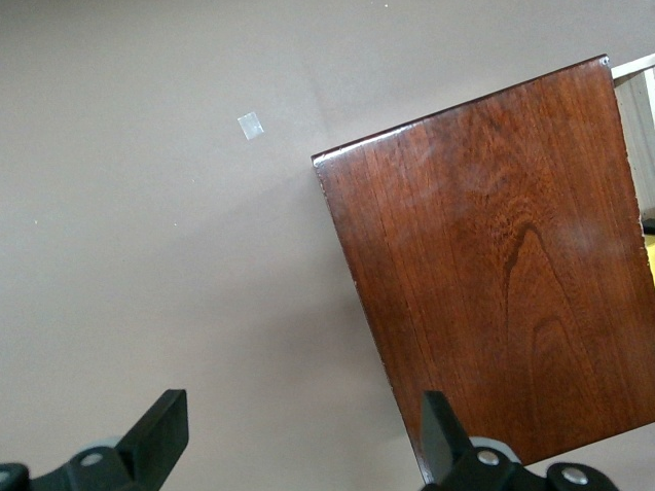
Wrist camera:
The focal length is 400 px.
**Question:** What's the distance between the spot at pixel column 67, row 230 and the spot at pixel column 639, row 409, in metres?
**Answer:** roughly 0.688 m

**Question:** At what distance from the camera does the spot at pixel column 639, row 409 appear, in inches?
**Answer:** That's 14.7 in.

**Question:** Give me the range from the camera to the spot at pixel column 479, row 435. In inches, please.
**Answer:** 14.6 in or so.

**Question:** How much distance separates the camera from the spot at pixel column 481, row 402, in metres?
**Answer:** It's roughly 0.366 m from the lens.

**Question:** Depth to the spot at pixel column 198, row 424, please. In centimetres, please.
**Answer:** About 58.1 cm.

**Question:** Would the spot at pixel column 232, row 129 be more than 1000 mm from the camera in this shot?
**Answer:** no

